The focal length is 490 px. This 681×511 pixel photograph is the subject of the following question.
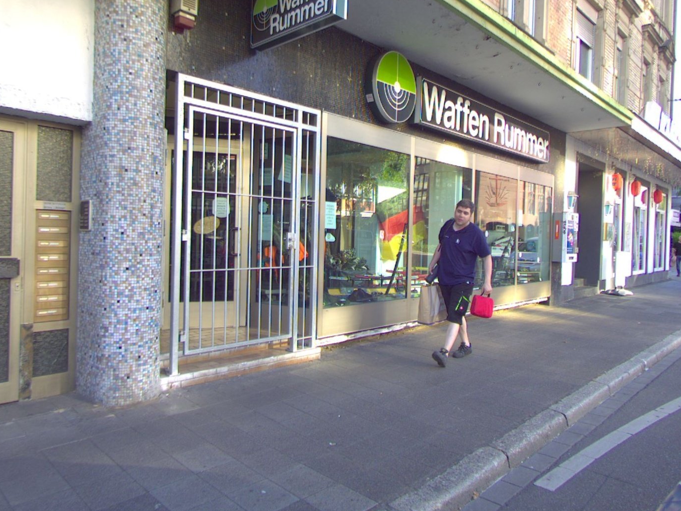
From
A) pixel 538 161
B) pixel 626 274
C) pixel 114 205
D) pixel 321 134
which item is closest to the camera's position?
pixel 114 205

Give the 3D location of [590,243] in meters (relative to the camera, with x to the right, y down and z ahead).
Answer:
(6.67, -0.32, 13.82)

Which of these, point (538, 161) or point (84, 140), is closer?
point (84, 140)

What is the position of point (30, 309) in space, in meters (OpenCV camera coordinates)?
(-2.50, 0.42, 3.80)

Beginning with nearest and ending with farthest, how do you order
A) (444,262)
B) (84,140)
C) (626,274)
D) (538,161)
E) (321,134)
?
(84,140)
(321,134)
(444,262)
(538,161)
(626,274)

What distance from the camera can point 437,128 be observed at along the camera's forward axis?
7.23 meters

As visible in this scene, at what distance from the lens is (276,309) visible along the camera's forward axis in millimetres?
5750

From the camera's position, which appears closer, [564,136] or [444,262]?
[444,262]

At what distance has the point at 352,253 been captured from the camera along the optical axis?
7.93m

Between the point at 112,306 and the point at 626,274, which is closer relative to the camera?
the point at 112,306

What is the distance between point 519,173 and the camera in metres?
9.39

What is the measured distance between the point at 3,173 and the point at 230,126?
1962 millimetres

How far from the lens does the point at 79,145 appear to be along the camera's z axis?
4.04 m

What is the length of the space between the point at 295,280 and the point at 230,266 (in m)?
0.81

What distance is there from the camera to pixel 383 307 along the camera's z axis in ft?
21.1

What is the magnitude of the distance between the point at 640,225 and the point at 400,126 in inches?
540

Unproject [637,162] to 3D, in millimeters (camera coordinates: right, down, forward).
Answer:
(8932, -2740, 15661)

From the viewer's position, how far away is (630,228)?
15485 mm

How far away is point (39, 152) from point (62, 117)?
0.33 metres

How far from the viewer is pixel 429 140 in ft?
23.2

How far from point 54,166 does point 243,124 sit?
2359 mm

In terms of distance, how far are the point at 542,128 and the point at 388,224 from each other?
3.82m

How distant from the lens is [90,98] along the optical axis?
3.84 metres
